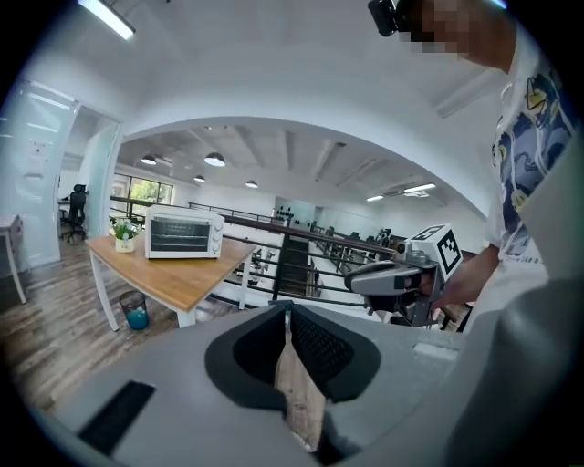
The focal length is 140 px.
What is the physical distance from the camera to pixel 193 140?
3.50 m

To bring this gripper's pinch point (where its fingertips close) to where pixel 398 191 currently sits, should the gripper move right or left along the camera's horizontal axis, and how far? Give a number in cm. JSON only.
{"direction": "right", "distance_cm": 380.8}

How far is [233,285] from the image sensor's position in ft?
5.56

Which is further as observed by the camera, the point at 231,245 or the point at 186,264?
the point at 231,245

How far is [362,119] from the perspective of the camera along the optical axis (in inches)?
49.70

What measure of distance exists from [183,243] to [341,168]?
5.32m

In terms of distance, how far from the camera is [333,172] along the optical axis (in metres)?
5.13

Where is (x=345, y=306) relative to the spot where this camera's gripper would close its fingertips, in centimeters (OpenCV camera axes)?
(76.1, 100.6, 169.8)

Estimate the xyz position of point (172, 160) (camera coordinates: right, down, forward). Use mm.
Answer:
(-4606, -2788, 3876)

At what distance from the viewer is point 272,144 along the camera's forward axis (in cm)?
402.6

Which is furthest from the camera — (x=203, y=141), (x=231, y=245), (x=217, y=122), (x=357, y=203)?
(x=357, y=203)

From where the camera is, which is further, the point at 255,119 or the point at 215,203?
the point at 215,203

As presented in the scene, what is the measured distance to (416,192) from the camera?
3.40m

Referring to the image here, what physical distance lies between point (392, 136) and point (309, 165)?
4031 millimetres

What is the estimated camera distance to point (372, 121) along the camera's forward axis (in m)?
1.26

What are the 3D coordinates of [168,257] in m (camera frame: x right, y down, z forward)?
(-0.689, 0.132, 0.604)

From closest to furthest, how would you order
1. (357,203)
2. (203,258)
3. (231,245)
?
(203,258), (231,245), (357,203)

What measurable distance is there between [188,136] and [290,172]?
4184mm

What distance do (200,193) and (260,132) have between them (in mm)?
4316

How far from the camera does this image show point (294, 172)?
5766 mm

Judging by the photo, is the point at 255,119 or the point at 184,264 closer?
the point at 184,264

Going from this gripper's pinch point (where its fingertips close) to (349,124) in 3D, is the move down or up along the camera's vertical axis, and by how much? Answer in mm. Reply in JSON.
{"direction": "up", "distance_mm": 1328}

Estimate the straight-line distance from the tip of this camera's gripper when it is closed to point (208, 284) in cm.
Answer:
60.9

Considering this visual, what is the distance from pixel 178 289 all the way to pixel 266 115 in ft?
6.00

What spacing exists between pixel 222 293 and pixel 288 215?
5598 mm

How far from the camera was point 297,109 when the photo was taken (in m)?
1.28

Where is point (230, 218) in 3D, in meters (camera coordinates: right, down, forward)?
(-0.659, -0.163, 1.375)
